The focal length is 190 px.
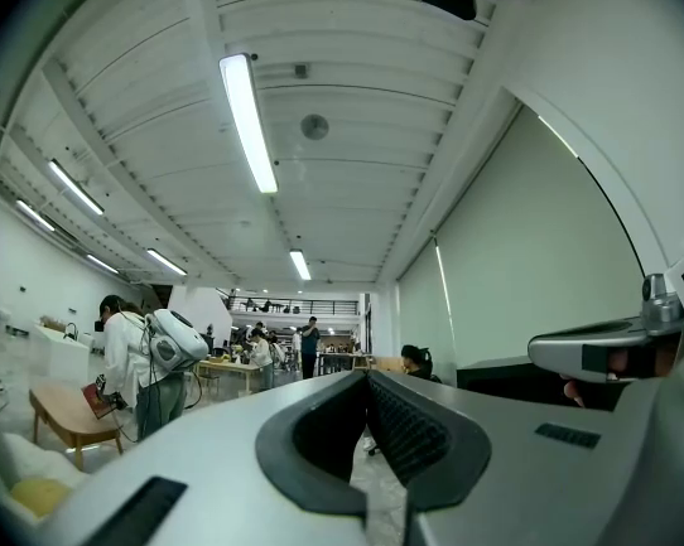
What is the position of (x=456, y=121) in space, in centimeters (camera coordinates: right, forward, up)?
(99.0, 126.8, 138.5)

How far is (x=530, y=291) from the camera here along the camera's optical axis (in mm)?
953

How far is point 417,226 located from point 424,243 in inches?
16.16

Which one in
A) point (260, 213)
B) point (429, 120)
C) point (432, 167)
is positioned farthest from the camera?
point (260, 213)

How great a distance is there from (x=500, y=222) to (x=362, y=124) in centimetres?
149.8

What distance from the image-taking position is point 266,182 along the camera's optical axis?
1.687 meters

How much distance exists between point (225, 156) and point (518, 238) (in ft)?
9.397

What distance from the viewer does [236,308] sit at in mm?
4570

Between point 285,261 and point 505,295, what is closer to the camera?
point 505,295

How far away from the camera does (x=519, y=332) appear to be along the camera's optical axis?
102.6 centimetres

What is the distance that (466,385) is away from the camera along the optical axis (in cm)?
46.6

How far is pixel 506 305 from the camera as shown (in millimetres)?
1175

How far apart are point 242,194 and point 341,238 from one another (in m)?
1.688

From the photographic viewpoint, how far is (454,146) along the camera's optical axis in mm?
1405

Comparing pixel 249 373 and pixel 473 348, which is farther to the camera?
pixel 249 373

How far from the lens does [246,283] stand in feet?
14.089

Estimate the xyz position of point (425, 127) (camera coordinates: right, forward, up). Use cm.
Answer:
(76.2, 145.0, 139.5)

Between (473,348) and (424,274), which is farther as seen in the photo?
(424,274)

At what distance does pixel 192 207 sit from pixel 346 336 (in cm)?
401.2

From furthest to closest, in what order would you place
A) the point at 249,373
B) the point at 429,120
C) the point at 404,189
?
the point at 249,373 → the point at 404,189 → the point at 429,120

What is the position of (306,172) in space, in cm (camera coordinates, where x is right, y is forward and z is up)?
(-42.3, 202.5, 114.1)

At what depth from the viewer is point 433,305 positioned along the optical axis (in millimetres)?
2414

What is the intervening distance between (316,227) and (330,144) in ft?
4.687
